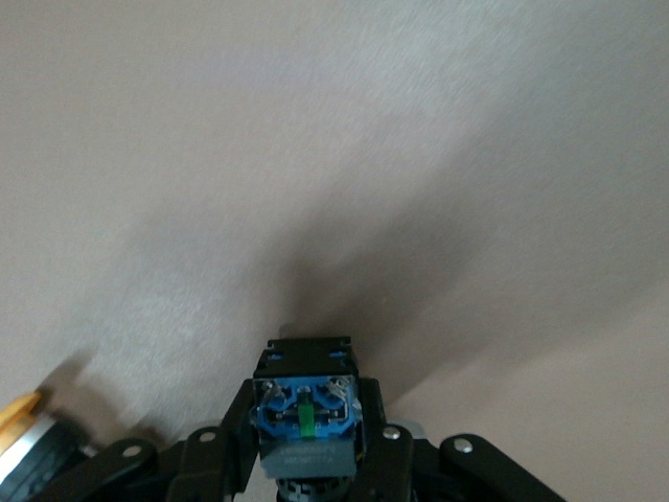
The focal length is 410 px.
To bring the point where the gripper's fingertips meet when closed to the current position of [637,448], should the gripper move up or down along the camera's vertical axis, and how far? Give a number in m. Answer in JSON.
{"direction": "down", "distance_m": 0.020}

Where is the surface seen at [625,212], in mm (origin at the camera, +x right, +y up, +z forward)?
(103, 14, 143)

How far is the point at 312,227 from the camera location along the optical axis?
0.15 meters

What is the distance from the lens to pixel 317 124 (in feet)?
0.47

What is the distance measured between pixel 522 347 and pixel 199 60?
159mm

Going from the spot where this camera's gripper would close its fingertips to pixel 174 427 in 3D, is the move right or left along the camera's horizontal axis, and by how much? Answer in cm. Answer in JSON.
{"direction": "left", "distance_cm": 5.9}

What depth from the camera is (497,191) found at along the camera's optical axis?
14.4cm

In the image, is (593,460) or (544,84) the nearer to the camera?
(544,84)

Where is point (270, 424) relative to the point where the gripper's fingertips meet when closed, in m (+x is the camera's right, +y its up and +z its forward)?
(-0.012, 0.002, -0.028)

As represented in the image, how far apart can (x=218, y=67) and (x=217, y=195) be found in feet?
0.14

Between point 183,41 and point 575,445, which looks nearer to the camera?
point 183,41

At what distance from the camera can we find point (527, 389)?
16.1 centimetres

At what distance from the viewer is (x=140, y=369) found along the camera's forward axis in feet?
0.55

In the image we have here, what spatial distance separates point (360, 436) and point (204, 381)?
0.227 ft

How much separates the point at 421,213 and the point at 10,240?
0.523 feet

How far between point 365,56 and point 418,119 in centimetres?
2.8

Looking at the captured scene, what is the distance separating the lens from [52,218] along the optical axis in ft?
0.51

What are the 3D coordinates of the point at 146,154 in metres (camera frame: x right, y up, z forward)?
(-0.070, 0.036, 0.147)

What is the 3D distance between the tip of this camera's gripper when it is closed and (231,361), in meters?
0.04

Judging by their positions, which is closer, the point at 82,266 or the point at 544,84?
the point at 544,84

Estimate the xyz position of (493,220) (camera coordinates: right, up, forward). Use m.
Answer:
(0.057, 0.012, 0.146)

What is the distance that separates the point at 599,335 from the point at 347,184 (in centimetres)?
11.2

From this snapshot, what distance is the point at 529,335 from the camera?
0.15 metres

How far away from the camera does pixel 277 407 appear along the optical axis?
134 millimetres

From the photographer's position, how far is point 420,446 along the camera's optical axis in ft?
0.39
